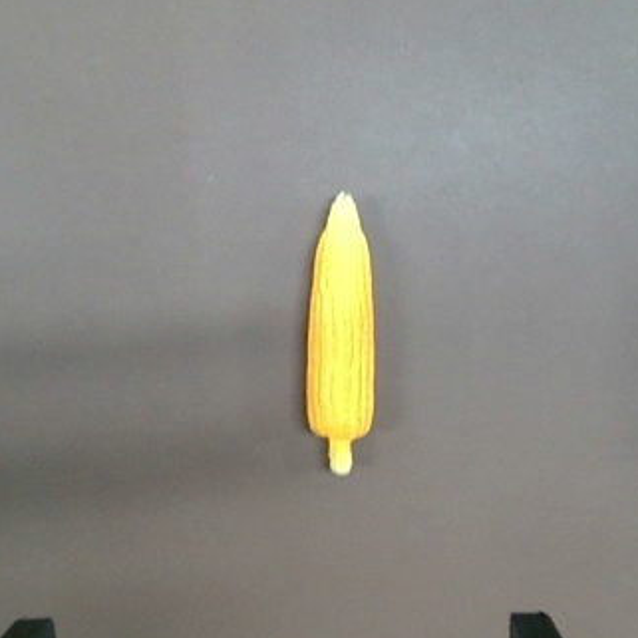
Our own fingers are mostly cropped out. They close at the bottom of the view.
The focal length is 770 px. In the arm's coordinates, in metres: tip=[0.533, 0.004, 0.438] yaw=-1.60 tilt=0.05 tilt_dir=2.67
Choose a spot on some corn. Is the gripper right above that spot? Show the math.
Corn: at (338, 356)
Spot straight below the gripper: (327, 340)
Gap right in the image ≈ 0.008 m
Gap up in the image ≈ -0.012 m
Image right, in the arm's axes = (cos(yaw), sin(yaw)) = (cos(-1.60), sin(-1.60)) = (-0.029, -1.000)
Image up, in the arm's axes = (-sin(yaw), cos(yaw)) = (1.000, -0.029)
Move = gap right × image right + gap up × image up = 0.008 × (-0.029, -1.000) + (-0.012) × (1.000, -0.029) = (-0.012, -0.008) m
New position = tip + move = (0.533, 0.004) + (-0.012, -0.008) = (0.521, -0.004) m
Distance to move = √((-0.012)² + (-0.008)²) = 0.014 m
Lined up (within 0.02 m)? 0.014 < 0.02, so yes
